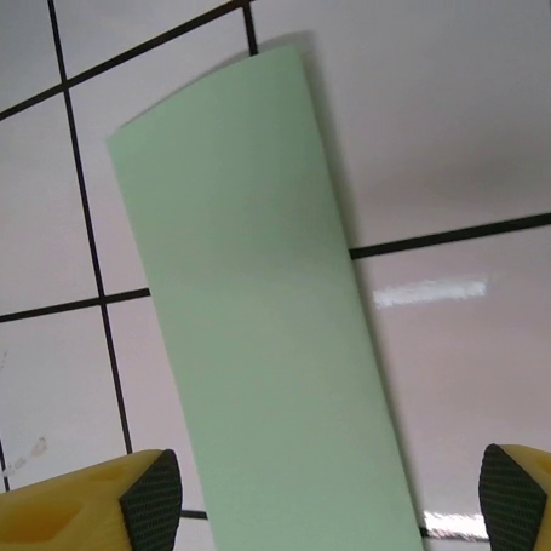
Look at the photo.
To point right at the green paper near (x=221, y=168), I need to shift 4 cm left and 3 cm up.
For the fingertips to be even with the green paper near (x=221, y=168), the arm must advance 12 cm.
